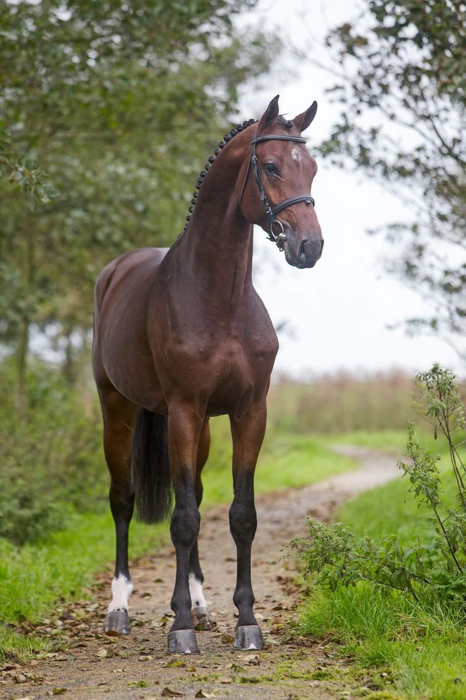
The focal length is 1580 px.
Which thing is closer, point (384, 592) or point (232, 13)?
point (384, 592)

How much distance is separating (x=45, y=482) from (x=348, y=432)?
3200 centimetres

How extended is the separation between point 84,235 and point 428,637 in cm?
1608

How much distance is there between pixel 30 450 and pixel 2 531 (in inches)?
178

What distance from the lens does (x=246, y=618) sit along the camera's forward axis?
28.2 ft

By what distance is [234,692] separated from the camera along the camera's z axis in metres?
6.65

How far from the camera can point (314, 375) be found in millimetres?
54844

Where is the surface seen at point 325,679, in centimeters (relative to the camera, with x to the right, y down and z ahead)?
(41, 147, 704)

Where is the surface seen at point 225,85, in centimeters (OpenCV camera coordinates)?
(-17, -576, 3447)

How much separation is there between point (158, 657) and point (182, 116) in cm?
1378

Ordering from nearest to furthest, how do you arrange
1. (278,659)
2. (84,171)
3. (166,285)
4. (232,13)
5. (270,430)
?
(278,659) < (166,285) < (232,13) < (84,171) < (270,430)

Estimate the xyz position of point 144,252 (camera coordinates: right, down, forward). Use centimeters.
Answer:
(-70, -77, 1245)

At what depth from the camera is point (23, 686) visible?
290 inches

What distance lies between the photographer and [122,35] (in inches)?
622

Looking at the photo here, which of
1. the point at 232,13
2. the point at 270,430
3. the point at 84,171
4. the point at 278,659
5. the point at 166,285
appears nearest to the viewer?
the point at 278,659

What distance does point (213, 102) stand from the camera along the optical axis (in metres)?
18.2

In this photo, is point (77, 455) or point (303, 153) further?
point (77, 455)

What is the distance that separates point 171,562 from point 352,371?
38911 millimetres

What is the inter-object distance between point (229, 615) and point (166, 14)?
19.9 ft

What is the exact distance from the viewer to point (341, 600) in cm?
890

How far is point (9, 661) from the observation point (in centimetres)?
830

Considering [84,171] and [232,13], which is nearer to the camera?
[232,13]

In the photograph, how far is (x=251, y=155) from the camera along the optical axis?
815cm
